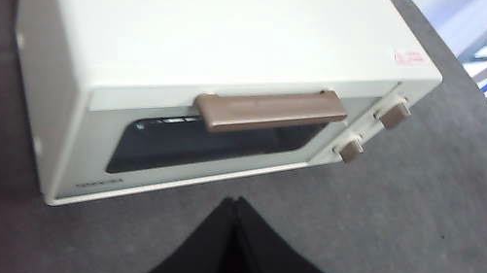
Question: what's the forward distance to the handle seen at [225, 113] from the fingertips along the gripper's pointing direction
Answer: 190 millimeters

Question: How far does the handle sit to either side of the jaws?
Answer: 7 millimeters to the left

